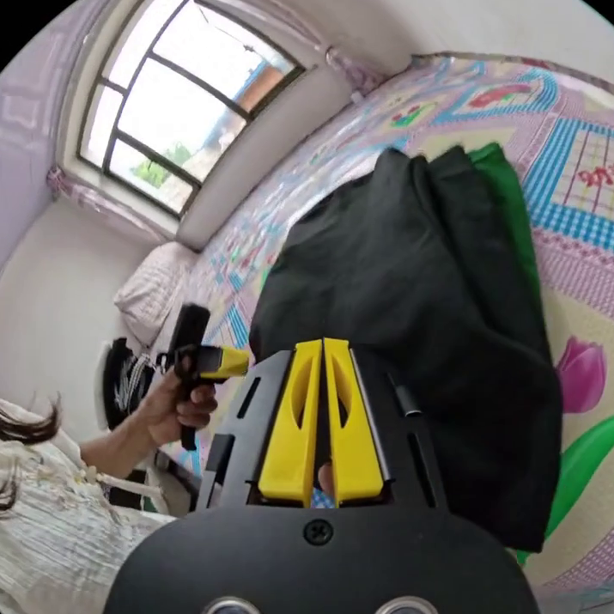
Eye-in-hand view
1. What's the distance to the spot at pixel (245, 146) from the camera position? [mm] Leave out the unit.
1965
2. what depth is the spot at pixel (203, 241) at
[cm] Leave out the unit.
295.7
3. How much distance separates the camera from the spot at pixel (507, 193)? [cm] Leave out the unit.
21.6
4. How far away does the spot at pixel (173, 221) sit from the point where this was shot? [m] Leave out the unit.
2.940
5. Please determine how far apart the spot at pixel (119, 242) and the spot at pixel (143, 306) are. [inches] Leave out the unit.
48.2
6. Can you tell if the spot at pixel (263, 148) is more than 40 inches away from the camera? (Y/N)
Y
